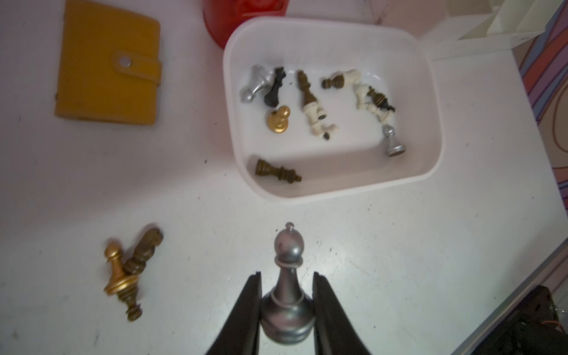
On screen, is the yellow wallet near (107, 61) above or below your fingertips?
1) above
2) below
1
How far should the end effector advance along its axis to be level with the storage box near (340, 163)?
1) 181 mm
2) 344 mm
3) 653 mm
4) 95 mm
1
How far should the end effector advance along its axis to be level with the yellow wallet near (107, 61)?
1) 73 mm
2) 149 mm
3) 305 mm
2
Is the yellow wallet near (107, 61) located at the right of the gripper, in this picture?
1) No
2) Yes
1
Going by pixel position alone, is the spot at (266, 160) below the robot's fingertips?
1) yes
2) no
2
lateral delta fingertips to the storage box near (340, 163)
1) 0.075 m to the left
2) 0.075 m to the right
2
